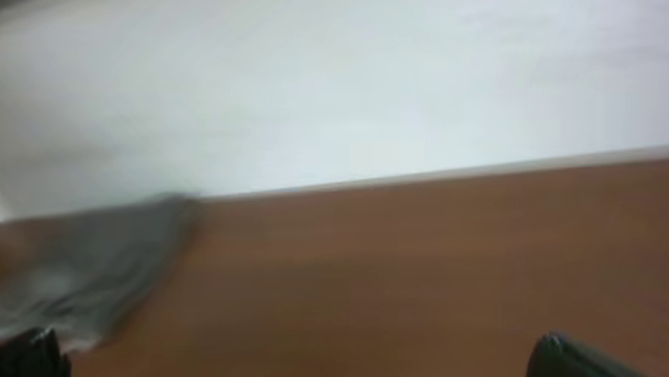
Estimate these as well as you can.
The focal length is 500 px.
What's the extra depth of the surface at (308, 87) beyond the surface at (638, 263)? Roughly is fine. Answer in a sentence.
My estimate is 6 inches.
Is the surface at (447, 196) more than 10 inches from where the picture was taken?
Yes
Which sits further from the lens, the surface at (470, 20) or the surface at (56, 101)? Answer in a sentence.
The surface at (56, 101) is farther.
How far is the surface at (615, 184) from where the picture was taken? Roughly is fine. Answer in a sentence.
That's 23 inches.
